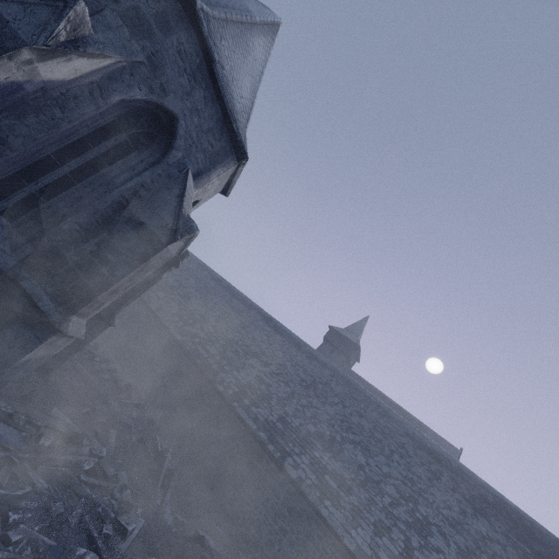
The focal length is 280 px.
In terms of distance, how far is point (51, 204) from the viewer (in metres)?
5.19

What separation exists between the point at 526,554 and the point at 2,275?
63.5 feet

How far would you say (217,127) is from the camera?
6344mm

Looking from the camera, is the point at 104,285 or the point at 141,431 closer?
the point at 104,285

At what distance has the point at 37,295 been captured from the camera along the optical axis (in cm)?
498

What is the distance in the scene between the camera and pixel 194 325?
17.8m

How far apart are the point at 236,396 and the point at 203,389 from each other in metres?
1.68

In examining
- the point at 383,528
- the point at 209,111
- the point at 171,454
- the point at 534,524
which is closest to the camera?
the point at 209,111

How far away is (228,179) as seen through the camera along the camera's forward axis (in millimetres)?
8328

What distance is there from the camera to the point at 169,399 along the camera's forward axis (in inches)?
541

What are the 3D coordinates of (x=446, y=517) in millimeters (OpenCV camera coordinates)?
(6793, 9667, 11352)

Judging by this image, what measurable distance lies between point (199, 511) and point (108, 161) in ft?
33.1

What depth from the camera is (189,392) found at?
13.7 metres

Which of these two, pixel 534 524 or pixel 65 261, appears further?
pixel 534 524

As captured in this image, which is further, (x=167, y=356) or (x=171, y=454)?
(x=167, y=356)

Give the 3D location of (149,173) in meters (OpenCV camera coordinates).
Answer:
(-2.71, -2.22, 5.84)

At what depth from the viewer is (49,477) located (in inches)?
205

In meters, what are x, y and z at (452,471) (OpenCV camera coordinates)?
(8.67, 9.64, 14.05)

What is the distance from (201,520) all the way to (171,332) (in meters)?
9.41

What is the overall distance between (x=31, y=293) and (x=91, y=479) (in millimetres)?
4104

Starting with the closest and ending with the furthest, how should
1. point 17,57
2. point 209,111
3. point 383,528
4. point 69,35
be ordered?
point 17,57, point 69,35, point 209,111, point 383,528

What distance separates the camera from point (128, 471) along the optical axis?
24.4 feet

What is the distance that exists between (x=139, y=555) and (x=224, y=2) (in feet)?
39.0
